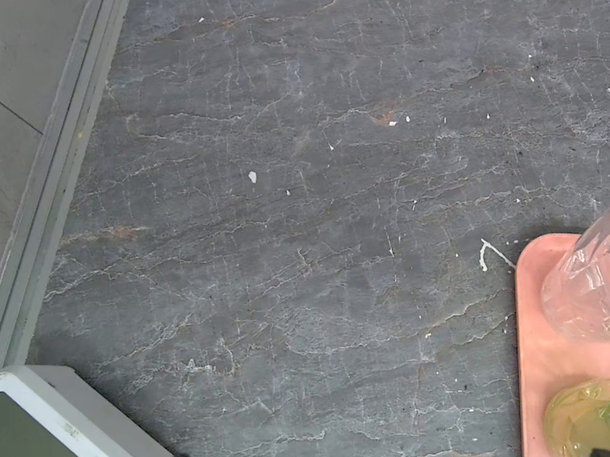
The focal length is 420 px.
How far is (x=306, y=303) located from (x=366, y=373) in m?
0.069

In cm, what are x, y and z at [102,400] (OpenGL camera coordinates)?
(-13.8, -11.4, -32.9)

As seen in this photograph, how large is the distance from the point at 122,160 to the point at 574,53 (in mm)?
421

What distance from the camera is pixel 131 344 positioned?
351 millimetres

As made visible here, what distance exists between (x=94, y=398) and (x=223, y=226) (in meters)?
0.144

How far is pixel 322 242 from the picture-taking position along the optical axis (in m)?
0.347

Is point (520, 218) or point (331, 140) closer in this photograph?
point (520, 218)

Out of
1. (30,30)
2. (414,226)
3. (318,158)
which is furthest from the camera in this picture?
(30,30)

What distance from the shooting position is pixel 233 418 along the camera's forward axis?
0.318 m

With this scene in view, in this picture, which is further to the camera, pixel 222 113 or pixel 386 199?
pixel 222 113

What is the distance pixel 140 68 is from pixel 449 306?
1.141 feet

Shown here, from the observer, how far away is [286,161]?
37.7cm

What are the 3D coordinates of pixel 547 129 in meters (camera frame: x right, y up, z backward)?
(0.216, 0.084, -0.341)

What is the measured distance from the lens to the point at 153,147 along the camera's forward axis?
40.4cm

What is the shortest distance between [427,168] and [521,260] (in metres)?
0.107

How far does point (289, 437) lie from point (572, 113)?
348 mm

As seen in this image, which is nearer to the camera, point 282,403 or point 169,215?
point 282,403

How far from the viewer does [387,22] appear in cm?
40.5

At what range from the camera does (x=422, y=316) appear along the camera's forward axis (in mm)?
312

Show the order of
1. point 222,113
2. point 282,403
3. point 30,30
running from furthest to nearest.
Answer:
point 30,30
point 222,113
point 282,403

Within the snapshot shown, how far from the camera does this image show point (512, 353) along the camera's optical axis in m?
0.291

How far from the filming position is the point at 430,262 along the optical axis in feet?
1.065

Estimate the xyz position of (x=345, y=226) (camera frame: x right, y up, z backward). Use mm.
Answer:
(36, 1, -347)
